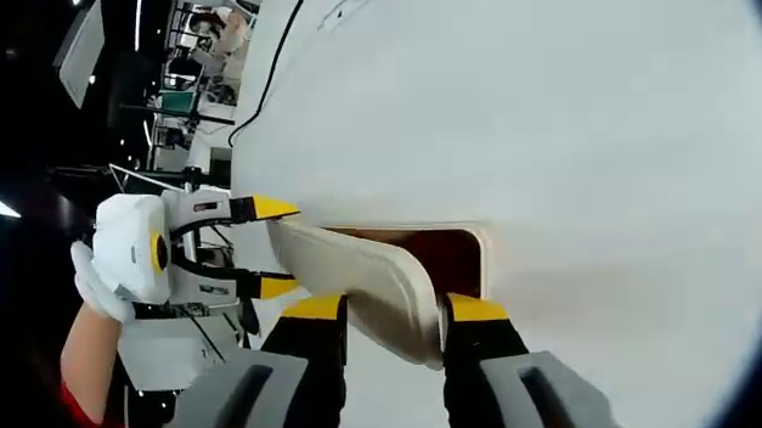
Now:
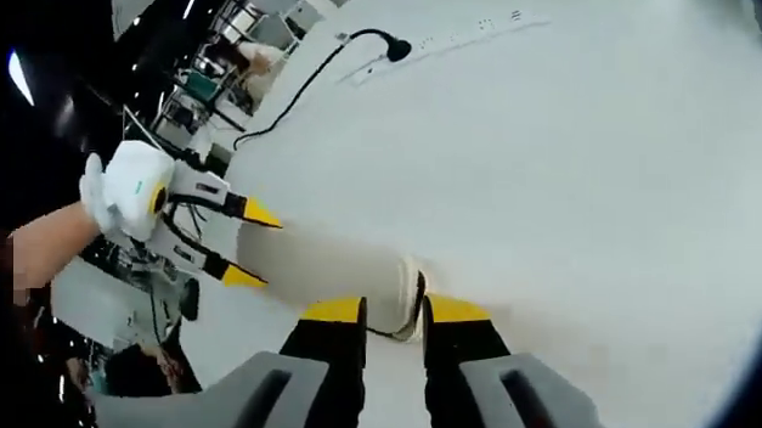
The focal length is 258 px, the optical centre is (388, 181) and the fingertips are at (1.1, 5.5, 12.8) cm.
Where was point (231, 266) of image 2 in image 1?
[264, 279]
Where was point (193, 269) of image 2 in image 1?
[228, 300]
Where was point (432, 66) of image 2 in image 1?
out of view
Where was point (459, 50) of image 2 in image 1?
out of view
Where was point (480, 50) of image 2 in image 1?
out of view
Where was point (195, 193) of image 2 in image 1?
[195, 218]
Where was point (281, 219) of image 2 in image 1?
[296, 202]
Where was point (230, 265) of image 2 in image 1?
[263, 278]
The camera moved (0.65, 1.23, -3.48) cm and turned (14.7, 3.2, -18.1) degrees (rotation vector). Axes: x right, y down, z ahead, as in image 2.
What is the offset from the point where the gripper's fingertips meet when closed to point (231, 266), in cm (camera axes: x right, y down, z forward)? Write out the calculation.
Match in image 1: (264, 279)
Lens distortion: too large to triangulate
Depth by eye ≈ 20.2 cm
Right of the camera ≈ -15.0 cm
Down from the camera ≈ 8.2 cm
Offset = (right, down, depth) - fingertips = (-15.0, 8.2, 20.2) - (1.1, 5.5, 12.8) = (-16.1, 2.7, 7.4) cm
Between the fingers? no
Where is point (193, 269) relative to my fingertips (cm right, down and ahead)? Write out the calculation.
Match in image 1: (228, 300)
Lens distortion: too large to triangulate
Depth by eye ≈ 17.8 cm
Right of the camera ≈ -18.1 cm
Down from the camera ≈ 8.2 cm
Offset = (right, down, depth) - fingertips = (-18.1, 8.2, 17.8) - (1.1, 5.5, 12.8) = (-19.2, 2.7, 5.0) cm
Between the fingers? no
